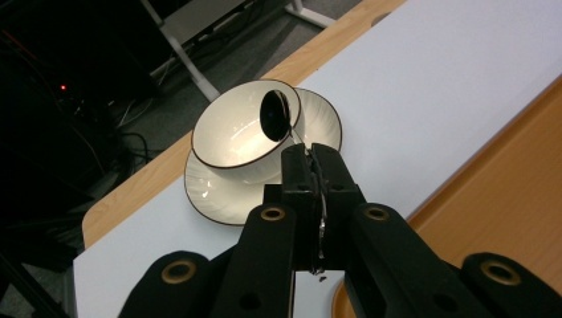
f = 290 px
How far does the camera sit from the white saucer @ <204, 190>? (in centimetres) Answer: 31 cm.
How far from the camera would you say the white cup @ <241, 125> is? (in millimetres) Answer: 326 mm.
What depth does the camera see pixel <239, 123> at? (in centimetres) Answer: 32 cm.
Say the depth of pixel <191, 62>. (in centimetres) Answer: 163 cm.
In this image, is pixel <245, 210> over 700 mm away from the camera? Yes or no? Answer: No.
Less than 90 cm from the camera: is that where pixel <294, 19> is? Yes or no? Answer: No.
